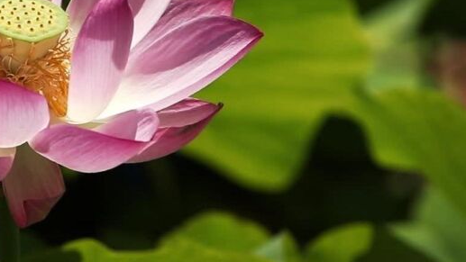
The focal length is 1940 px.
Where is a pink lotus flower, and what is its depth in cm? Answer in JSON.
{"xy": [19, 61], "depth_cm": 77.8}
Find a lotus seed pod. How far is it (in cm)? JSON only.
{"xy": [24, 27], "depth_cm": 76.3}
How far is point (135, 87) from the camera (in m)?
0.76
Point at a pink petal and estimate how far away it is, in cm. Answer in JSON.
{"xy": [181, 61], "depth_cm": 74.7}
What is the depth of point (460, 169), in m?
0.99
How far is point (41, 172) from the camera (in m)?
0.74
